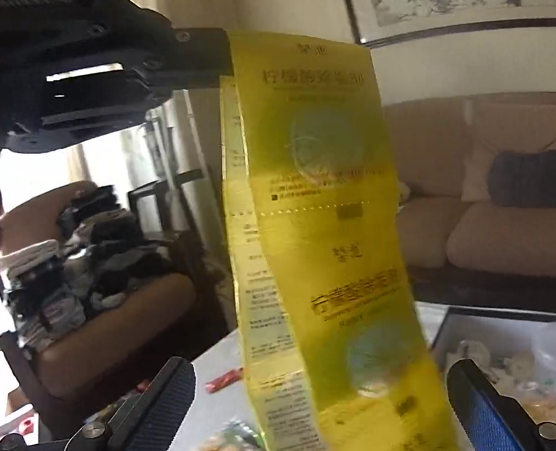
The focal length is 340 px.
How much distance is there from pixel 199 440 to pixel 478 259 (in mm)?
1035

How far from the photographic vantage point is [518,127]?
1194 millimetres

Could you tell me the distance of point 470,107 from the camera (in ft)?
4.431

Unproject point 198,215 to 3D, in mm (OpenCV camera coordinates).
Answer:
(-472, -67, 1970)

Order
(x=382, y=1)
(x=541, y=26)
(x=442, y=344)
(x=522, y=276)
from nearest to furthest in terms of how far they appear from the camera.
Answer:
(x=442, y=344) < (x=522, y=276) < (x=541, y=26) < (x=382, y=1)

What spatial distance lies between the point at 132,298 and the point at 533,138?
1781 millimetres

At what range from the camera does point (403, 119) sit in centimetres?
166.6

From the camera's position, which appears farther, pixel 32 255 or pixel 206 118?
pixel 206 118

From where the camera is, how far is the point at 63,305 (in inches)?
39.16

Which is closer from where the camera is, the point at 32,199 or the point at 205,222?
the point at 32,199

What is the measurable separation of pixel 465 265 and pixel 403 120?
926mm

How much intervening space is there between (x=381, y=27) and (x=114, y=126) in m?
2.043

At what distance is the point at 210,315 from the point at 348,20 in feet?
6.046

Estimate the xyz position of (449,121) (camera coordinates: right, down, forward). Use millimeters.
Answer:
(816, -535, 1458)

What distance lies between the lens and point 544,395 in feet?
1.074

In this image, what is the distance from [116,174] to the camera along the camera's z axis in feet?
5.646

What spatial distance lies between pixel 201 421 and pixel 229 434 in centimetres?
8.4

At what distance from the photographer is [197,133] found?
5.623 ft

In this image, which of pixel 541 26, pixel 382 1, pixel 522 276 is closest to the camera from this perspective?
pixel 522 276

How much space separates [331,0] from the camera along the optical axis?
1.820 m

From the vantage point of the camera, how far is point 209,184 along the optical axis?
1653 millimetres

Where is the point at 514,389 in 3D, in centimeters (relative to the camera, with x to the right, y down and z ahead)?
(34.9, 24.0, 37.0)

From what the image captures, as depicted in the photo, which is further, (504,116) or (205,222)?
(205,222)
